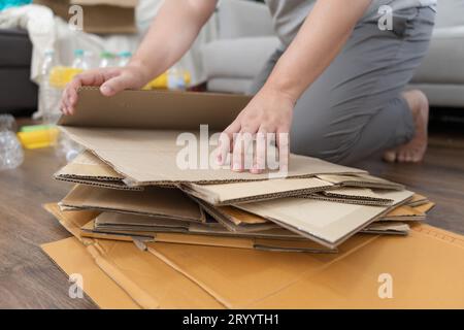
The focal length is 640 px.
the plastic bottle seen at <48, 91> measured width (inches) ... 2.4
the cardboard flap seen at <155, 109> vs the plastic bottle seen at <48, 91> bigger ... cardboard flap
true length of the brown cardboard box seen at <162, 135> (inches) ... 21.0
depth order the brown cardboard box seen at <162, 135> vs the plastic bottle seen at <48, 91> - farther ... plastic bottle
